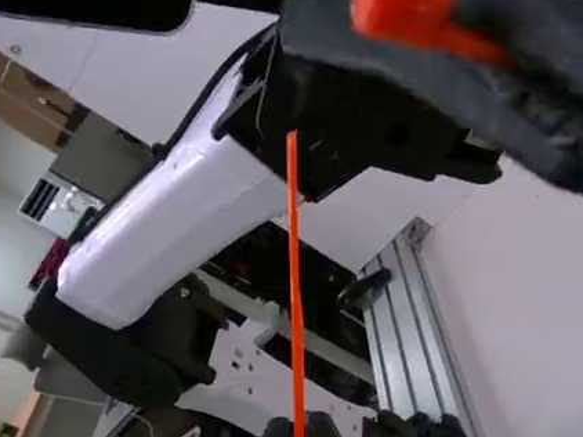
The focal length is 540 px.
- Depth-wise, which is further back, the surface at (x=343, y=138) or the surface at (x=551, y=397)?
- the surface at (x=551, y=397)
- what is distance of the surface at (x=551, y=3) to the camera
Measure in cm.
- about 5.0 centimeters
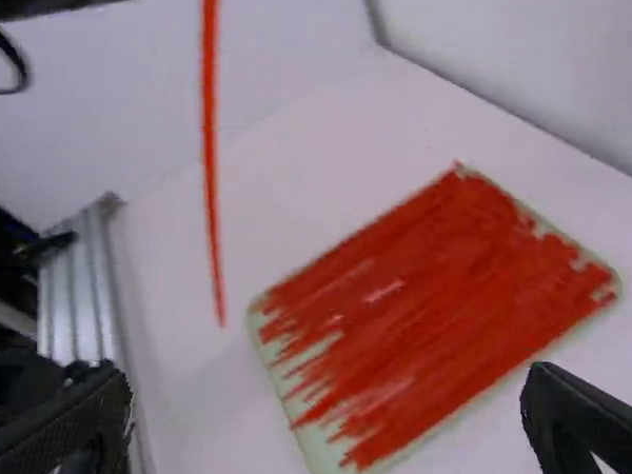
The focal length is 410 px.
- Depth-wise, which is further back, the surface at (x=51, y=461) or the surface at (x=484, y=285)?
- the surface at (x=484, y=285)
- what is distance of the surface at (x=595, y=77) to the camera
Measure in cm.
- about 48.5 centimeters
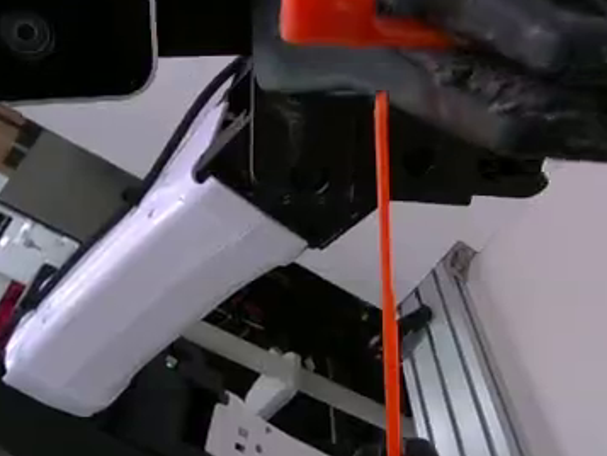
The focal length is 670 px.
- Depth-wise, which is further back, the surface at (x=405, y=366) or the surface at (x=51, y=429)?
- the surface at (x=405, y=366)
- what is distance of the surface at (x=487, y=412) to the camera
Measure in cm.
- about 71.4 centimeters
